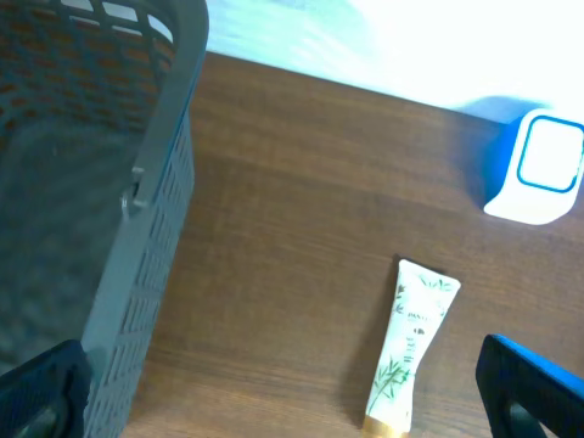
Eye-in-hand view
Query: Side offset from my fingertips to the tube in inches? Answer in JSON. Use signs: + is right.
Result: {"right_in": 6.7}
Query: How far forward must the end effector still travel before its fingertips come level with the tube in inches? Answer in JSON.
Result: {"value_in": 12.9}
